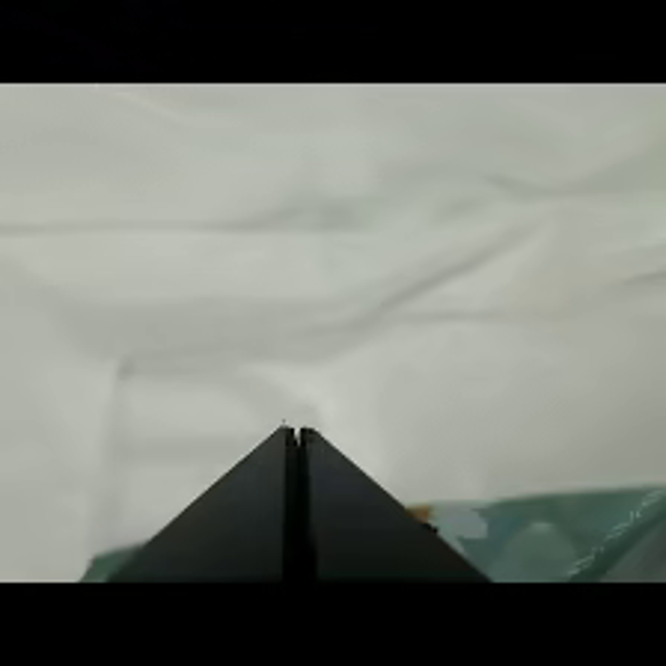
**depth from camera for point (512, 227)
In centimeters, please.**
Approximately 35.9 cm

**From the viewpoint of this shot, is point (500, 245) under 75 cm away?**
Yes

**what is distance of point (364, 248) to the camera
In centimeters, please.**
Approximately 31.4 cm

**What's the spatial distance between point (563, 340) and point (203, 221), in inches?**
Approximately 8.5 in

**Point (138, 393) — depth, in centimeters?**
Approximately 26.8 cm

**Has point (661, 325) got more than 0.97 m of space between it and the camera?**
No

